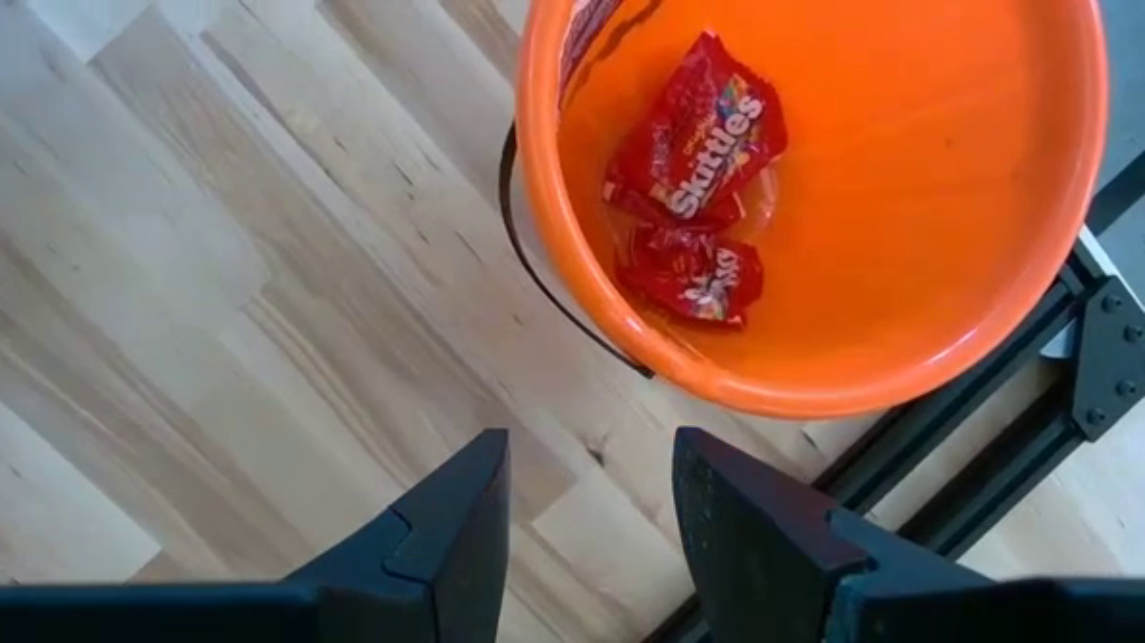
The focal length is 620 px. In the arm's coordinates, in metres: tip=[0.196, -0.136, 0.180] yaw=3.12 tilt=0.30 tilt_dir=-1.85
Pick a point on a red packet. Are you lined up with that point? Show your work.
Red packet: pixel (707, 141)
Spot straight below the gripper: (533, 357)
Gap right in the picture: about 0.074 m
Gap up in the picture: about 0.098 m
Picture right, in the arm's axes = (cos(yaw), sin(yaw)) = (cos(3.12), sin(3.12)) = (-1.000, 0.022)
Picture up, in the arm's axes = (-sin(yaw), cos(yaw)) = (-0.022, -1.000)
Move = gap right * picture right + gap up * picture up = 0.074 * (-1.000, 0.022) + 0.098 * (-0.022, -1.000) = (-0.076, -0.096) m
Target = tip + move = (0.196, -0.136) + (-0.076, -0.096) = (0.120, -0.232) m
Distance to move = sqrt((-0.076)^2 + (-0.096)^2) = 0.122 m
Lined up (within 0.02 m)? 0.122 >= 0.02, so no
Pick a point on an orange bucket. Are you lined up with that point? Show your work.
Orange bucket: pixel (941, 93)
Spot straight below the gripper: (533, 357)
Gap right in the picture: about 0.134 m
Gap up in the picture: about 0.099 m
Picture right, in the arm's axes = (cos(yaw), sin(yaw)) = (cos(3.12), sin(3.12)) = (-1.000, 0.022)
Picture up, in the arm's axes = (-sin(yaw), cos(yaw)) = (-0.022, -1.000)
Move = gap right * picture right + gap up * picture up = 0.134 * (-1.000, 0.022) + 0.099 * (-0.022, -1.000) = (-0.136, -0.096) m
Target = tip + move = (0.196, -0.136) + (-0.136, -0.096) = (0.060, -0.232) m
Distance to move = sqrt((-0.136)^2 + (-0.096)^2) = 0.166 m
Lined up (within 0.02 m)? 0.166 >= 0.02, so no
